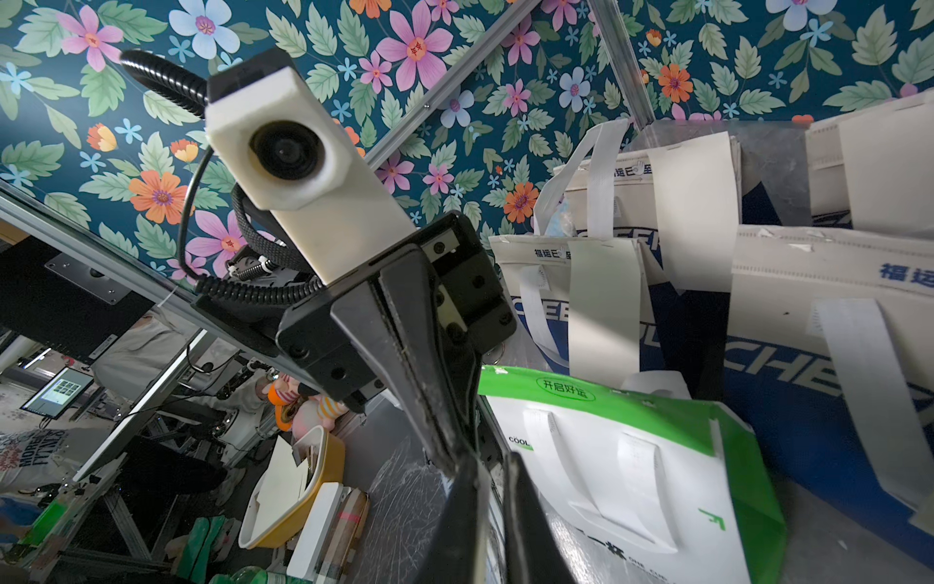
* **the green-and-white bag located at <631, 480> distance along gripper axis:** 8.6 cm.
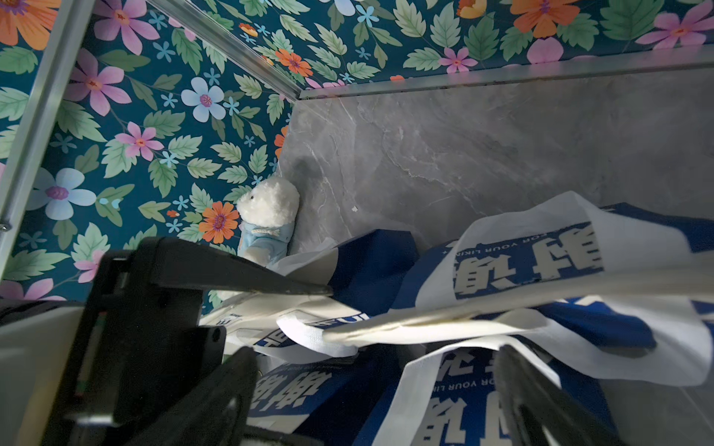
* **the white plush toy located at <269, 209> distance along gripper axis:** 38.4 cm.
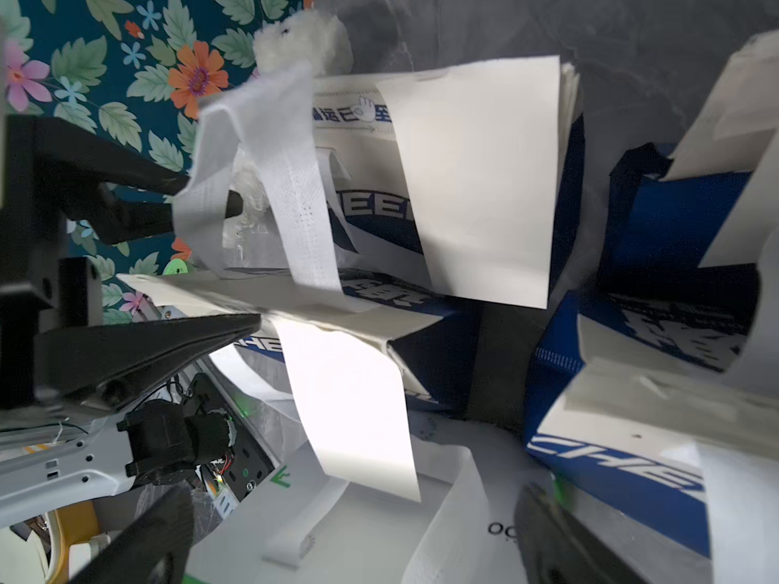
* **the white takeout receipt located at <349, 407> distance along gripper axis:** 8.3 cm.
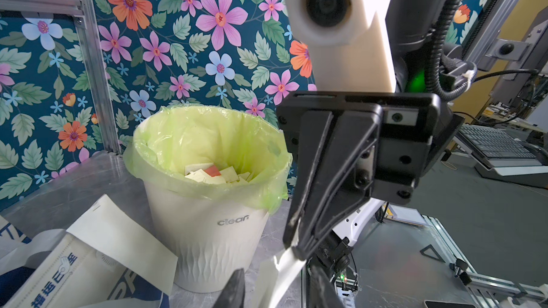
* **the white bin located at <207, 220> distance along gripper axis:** 17.1 cm.
